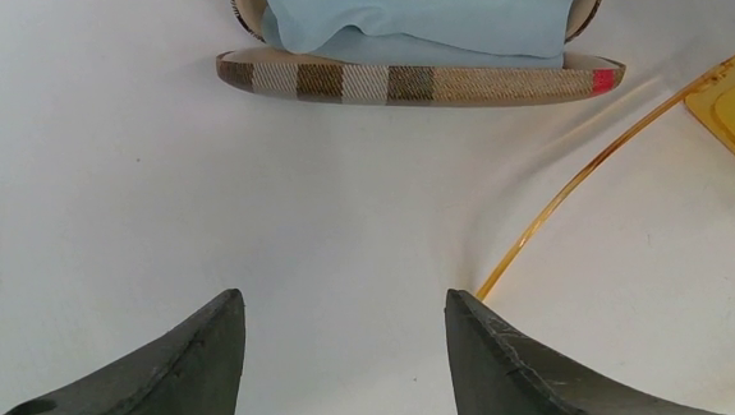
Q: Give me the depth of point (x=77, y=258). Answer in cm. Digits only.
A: 23.2
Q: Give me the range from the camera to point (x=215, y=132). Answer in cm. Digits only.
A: 24.9
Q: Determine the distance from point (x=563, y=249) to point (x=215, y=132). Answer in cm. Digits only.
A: 16.2
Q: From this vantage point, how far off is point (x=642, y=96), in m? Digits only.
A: 0.261
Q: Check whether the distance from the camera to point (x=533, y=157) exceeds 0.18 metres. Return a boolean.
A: True
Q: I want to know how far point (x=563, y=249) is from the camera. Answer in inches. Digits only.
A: 9.4
